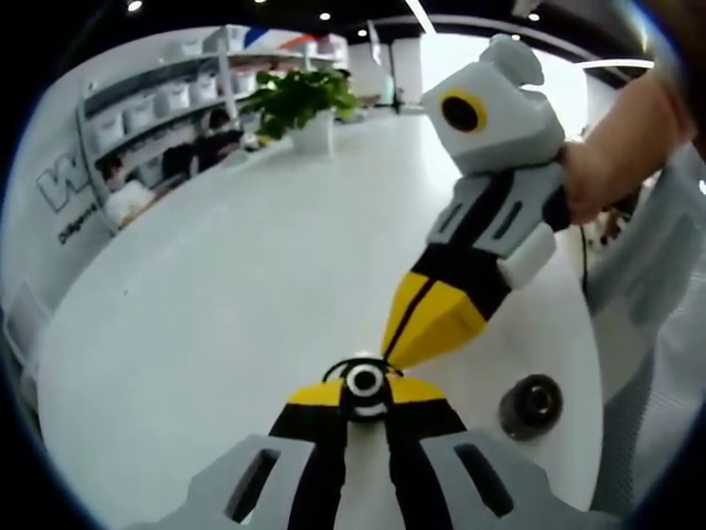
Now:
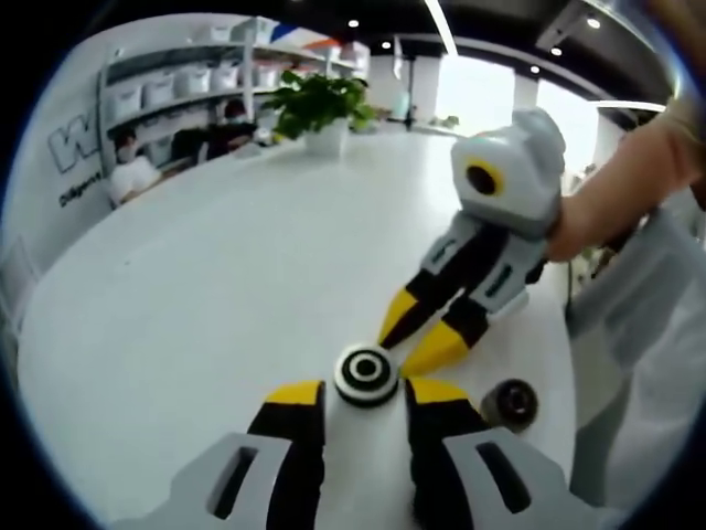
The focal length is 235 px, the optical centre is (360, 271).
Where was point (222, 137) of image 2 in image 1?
[210, 148]
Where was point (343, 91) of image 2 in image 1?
[322, 82]
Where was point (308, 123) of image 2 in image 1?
[291, 120]
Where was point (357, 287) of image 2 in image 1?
[356, 288]
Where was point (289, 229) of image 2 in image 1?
[281, 233]
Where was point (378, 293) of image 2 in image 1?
[379, 292]
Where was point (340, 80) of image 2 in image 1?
[317, 72]
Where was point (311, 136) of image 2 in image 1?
[296, 133]
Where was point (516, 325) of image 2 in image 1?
[533, 309]
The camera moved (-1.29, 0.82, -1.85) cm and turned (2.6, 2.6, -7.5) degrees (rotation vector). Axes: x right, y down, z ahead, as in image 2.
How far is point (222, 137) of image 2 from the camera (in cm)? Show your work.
Same point in image 1: (210, 148)
Lens distortion: too large to triangulate
Depth ≈ 151.4 cm
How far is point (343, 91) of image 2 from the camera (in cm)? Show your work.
Same point in image 1: (322, 82)
Lens distortion: too large to triangulate
Depth ≈ 54.0 cm
